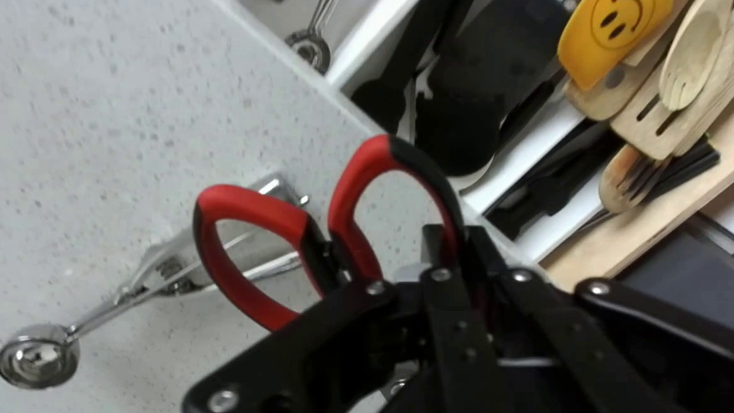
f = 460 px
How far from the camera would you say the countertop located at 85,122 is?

245 millimetres.

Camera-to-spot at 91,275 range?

292 millimetres.

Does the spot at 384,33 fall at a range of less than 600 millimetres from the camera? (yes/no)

Yes.

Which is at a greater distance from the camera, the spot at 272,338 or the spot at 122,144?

The spot at 122,144.

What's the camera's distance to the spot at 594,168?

473 millimetres.

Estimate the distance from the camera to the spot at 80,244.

280 millimetres.

